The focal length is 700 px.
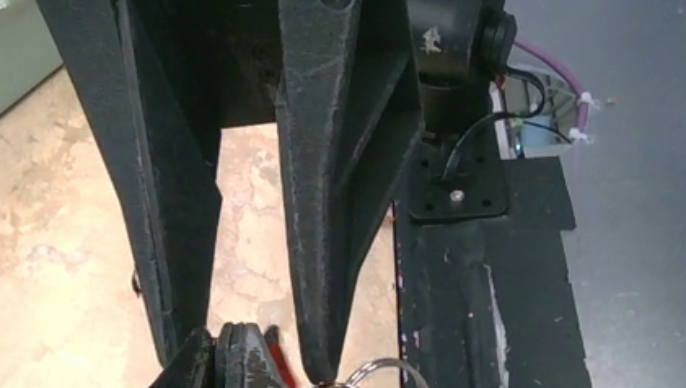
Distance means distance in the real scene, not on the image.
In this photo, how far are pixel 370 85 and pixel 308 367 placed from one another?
0.215 ft

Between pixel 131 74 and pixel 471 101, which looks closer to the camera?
pixel 131 74

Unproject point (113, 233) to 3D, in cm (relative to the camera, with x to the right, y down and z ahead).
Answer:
(-18.5, 3.2, 54.3)

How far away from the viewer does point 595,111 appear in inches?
22.12

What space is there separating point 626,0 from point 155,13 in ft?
1.878

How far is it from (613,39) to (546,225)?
19.8 centimetres

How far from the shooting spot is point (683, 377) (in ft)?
1.421

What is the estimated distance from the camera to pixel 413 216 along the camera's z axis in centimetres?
51.7

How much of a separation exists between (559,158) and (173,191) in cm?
43.5

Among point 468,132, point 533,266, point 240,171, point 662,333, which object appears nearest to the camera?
point 662,333

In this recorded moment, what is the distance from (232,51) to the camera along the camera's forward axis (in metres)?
0.170

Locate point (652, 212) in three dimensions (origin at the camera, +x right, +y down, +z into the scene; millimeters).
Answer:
(209, 13, 503)

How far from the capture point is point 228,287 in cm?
50.4

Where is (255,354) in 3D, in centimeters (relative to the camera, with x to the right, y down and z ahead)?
(-1.7, 3.0, 13.1)

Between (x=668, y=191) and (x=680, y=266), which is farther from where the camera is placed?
(x=668, y=191)

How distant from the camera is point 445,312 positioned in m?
0.475

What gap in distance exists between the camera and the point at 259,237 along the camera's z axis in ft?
1.735

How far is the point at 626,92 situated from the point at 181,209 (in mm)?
494

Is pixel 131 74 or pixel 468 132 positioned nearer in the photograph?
pixel 131 74

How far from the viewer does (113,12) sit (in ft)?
0.457

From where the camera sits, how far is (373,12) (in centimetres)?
16.2

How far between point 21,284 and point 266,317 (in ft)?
0.659

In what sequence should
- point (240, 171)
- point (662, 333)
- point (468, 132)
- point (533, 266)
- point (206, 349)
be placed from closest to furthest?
point (206, 349)
point (662, 333)
point (533, 266)
point (468, 132)
point (240, 171)
